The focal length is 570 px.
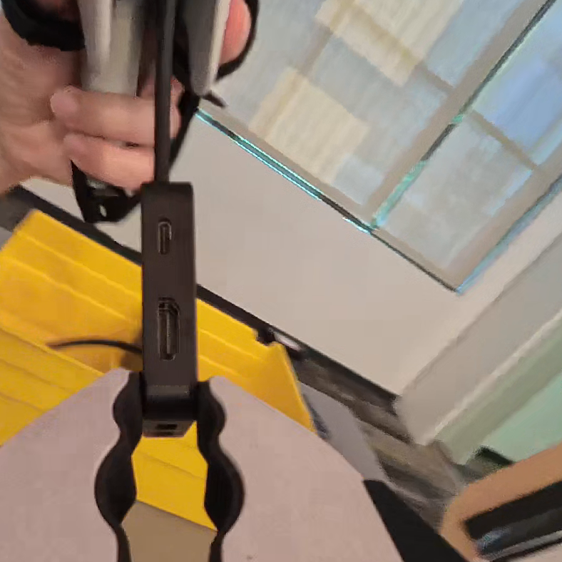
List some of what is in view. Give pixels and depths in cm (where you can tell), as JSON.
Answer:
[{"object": "yellow bin", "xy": [58, 320], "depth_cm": 53.3}, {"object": "thin rubbery cable", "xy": [165, 53]}, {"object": "switch", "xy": [167, 307], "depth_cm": 13.5}]

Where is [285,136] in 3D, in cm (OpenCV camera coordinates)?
(-1.7, -64.6, 304.7)

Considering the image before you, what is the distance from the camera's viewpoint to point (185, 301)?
13.6 cm

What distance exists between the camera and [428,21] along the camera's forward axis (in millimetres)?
3036

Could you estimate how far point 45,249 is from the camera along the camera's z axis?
1.685 ft

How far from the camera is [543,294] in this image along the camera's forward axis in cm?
345.1

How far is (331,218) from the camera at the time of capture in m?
3.228

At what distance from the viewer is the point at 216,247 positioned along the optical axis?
3126mm

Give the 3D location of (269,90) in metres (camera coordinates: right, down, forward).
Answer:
(-0.091, -0.827, 2.948)

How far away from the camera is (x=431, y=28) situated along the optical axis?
3.053 metres

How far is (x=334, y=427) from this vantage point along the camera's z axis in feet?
2.629
